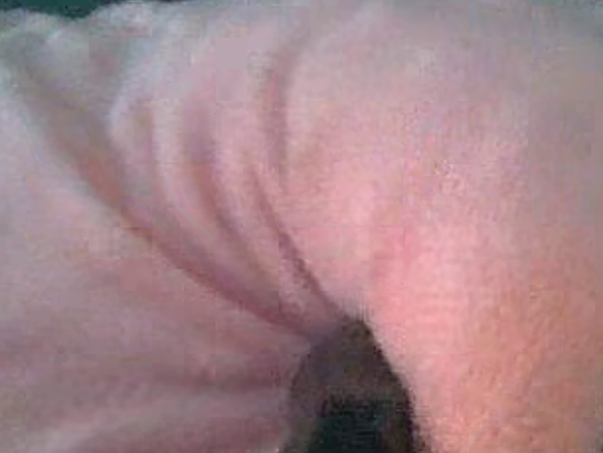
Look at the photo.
How far back from the lens is the spot at x=22, y=264 (millimeters)? Tell me briefly.
Answer: The spot at x=22, y=264 sits 111 mm from the camera.
What distance is the spot at x=159, y=321 from the camera at (millimeters)? Tell me briefly.
Answer: The spot at x=159, y=321 is at a depth of 108 mm.
How much distance lies between the spot at x=556, y=321 and the spot at x=22, y=264, point to point (millimeters)? Tell me briefly.
Answer: The spot at x=556, y=321 and the spot at x=22, y=264 sit about 75 mm from each other.
Give me the depth of the spot at x=556, y=321. Give it in millimeters. Tell me briefly.
Answer: The spot at x=556, y=321 has a depth from the camera of 63 mm.
please estimate depth for the spot at x=89, y=250
Give it in millimeters. Tell me briefly.
Answer: Looking through the camera, the spot at x=89, y=250 is about 112 mm away.
